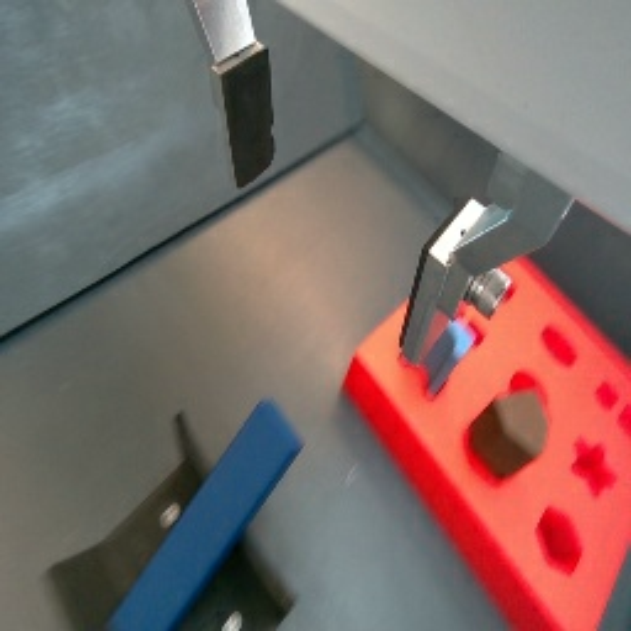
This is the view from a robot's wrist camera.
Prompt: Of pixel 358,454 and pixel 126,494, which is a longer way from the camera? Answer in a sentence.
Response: Of pixel 358,454 and pixel 126,494, the one sitting further away is pixel 358,454.

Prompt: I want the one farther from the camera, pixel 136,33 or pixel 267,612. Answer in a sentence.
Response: Of pixel 136,33 and pixel 267,612, the more remote from the camera is pixel 136,33.

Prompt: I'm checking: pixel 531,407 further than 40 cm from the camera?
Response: no

